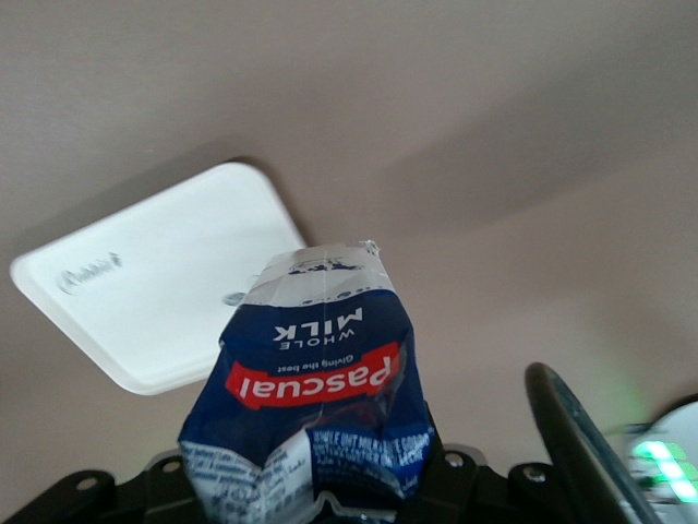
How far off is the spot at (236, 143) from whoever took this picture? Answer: 37.7 cm.
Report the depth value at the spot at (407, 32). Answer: 32.9 cm.
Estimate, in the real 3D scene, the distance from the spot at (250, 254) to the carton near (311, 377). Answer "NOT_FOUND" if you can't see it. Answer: 33.2 cm.
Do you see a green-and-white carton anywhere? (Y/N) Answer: N.
